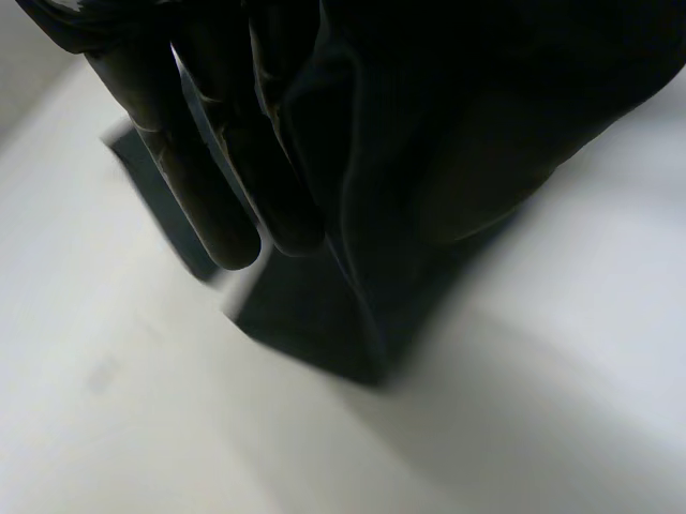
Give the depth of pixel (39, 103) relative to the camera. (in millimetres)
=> 667 mm.
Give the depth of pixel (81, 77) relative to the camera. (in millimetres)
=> 670 mm.
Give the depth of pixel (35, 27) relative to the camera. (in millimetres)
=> 629 mm.
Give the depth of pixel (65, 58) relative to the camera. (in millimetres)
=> 669 mm.
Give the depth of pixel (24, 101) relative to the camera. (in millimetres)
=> 653 mm.
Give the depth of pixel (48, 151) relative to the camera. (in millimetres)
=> 605 mm.
